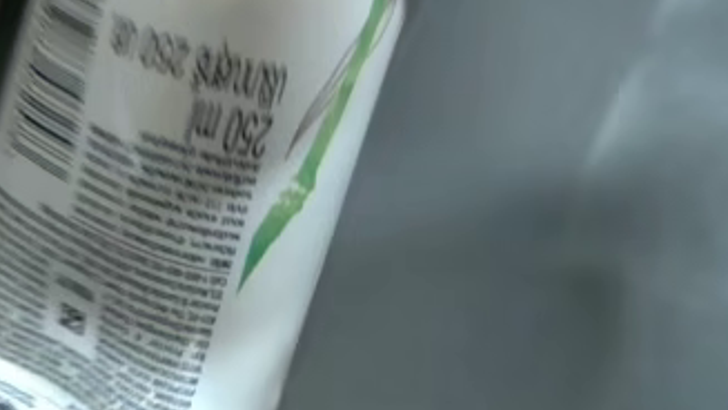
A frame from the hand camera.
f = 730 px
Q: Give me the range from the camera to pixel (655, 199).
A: about 12.8 cm
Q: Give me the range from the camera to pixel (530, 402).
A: about 13.6 cm
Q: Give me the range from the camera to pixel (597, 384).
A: about 13.4 cm
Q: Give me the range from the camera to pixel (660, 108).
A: about 12.5 cm
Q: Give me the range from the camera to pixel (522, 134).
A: about 12.9 cm
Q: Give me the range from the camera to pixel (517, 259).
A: about 13.3 cm
